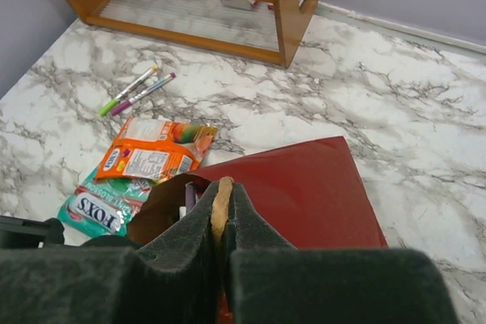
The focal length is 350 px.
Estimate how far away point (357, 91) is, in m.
0.583
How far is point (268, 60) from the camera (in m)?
0.632
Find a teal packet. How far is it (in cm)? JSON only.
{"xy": [101, 207], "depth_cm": 53.2}
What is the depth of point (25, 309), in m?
0.030
